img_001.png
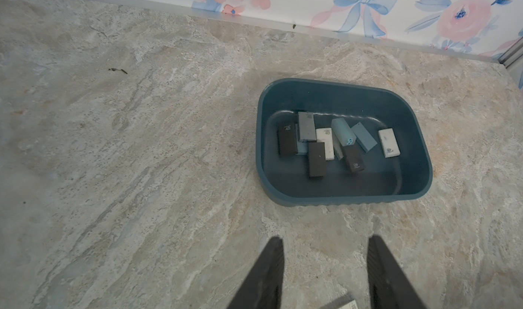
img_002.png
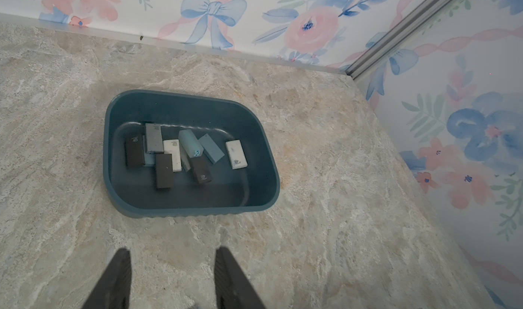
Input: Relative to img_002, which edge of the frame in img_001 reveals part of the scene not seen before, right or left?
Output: left
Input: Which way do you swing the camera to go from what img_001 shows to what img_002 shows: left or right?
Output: right
